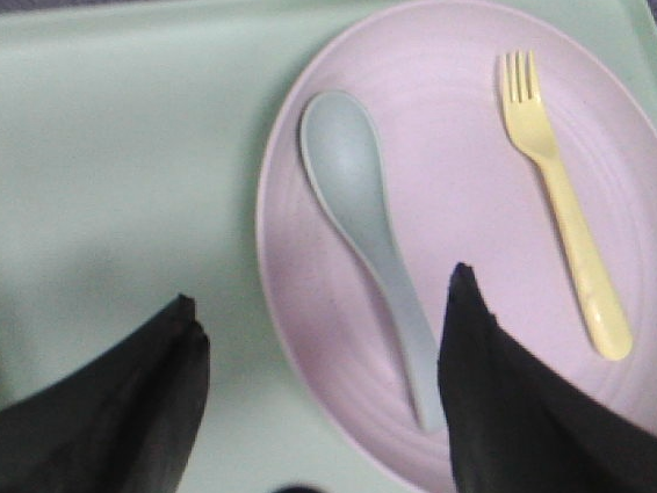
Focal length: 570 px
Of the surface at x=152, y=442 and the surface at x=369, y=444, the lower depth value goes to the surface at x=152, y=442.
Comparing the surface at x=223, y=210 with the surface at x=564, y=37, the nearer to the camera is the surface at x=223, y=210.
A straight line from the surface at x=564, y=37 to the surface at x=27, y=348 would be 28 centimetres long.
